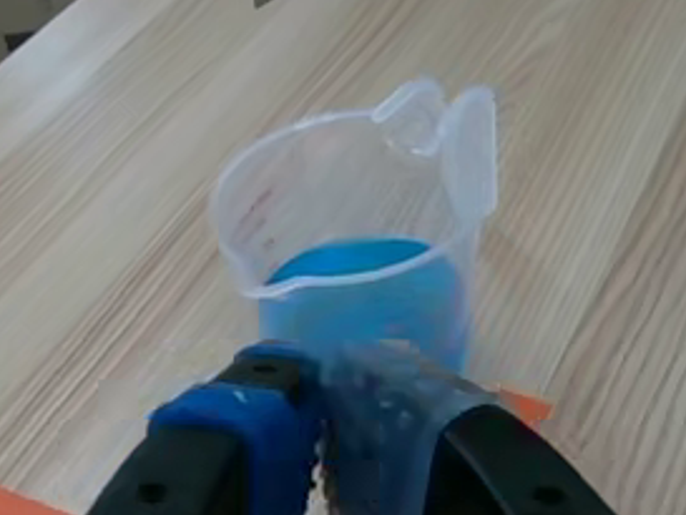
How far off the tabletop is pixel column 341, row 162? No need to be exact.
7 cm.
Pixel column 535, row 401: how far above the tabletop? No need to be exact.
0 cm.
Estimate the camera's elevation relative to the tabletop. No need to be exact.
28 cm.
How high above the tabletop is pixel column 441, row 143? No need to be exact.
8 cm.
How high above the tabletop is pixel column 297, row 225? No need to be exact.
5 cm.
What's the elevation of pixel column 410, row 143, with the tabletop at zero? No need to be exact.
8 cm.
